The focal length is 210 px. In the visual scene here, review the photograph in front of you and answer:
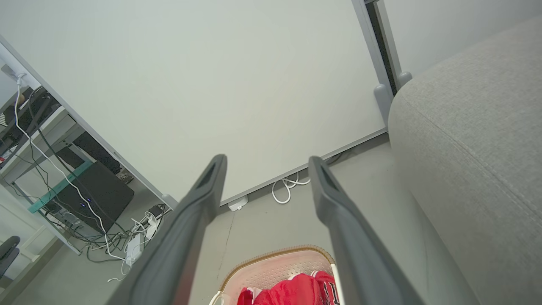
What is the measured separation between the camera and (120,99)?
27.75 inches

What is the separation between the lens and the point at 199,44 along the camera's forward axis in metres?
0.614

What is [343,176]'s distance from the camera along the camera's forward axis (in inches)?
30.96

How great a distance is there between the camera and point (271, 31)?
59.5 cm

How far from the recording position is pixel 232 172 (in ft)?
2.821

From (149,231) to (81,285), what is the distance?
58.7cm

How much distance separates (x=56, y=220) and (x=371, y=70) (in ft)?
7.868

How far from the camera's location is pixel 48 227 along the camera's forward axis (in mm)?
1525

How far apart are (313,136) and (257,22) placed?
41.4 centimetres

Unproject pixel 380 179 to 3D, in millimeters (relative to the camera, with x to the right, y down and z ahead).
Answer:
(372, 96, 692)

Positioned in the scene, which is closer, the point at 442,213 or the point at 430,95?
the point at 442,213

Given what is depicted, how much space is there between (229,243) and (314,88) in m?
0.678

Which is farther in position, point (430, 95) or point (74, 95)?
point (74, 95)

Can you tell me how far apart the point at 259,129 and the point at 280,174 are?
0.221m

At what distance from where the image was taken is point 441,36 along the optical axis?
0.590 m

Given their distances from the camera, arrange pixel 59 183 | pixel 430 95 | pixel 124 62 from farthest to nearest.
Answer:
pixel 59 183 → pixel 124 62 → pixel 430 95

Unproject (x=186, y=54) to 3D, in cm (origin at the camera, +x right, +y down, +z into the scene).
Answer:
(-25.4, -29.6, 62.9)

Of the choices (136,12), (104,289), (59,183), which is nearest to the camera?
(136,12)

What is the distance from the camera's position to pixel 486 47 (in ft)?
1.090

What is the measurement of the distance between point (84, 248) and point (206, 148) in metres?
1.752

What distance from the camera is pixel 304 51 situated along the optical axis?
621 millimetres

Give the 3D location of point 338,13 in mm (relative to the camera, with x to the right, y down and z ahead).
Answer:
(193, -384, 569)

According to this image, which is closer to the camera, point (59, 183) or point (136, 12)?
point (136, 12)
